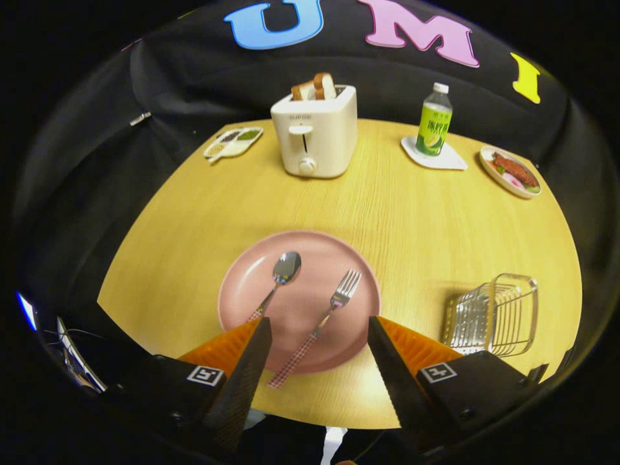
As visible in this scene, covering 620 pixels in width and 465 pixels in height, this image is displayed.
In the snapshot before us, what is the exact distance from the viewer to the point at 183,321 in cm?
25.1

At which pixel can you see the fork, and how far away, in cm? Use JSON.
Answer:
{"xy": [326, 320], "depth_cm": 23.0}

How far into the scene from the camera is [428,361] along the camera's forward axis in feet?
0.238

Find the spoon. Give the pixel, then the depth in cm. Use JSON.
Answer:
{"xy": [280, 278], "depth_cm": 26.6}

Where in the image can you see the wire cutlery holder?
(493, 315)

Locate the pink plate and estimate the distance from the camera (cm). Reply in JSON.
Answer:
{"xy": [349, 258], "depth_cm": 26.9}

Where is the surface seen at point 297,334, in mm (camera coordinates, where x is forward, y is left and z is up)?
(224, 16, -138)

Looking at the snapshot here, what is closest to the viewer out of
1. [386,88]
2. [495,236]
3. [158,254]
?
[495,236]

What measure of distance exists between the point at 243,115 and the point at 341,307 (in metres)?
0.821

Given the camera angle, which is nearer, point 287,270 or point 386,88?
point 287,270

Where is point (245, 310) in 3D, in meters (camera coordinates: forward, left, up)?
(0.247, 0.084, -0.114)

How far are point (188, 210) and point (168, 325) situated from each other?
26.8cm

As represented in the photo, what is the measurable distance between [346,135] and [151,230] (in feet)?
1.505

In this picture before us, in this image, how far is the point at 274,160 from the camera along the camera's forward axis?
46.0 cm

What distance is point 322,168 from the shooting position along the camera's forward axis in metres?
0.365

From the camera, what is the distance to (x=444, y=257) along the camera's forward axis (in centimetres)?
25.6

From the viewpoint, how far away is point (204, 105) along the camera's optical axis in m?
0.619

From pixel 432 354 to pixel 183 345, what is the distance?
31.6cm

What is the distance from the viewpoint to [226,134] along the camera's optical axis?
585 mm

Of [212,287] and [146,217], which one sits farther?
[146,217]

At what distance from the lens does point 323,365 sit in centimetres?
18.9
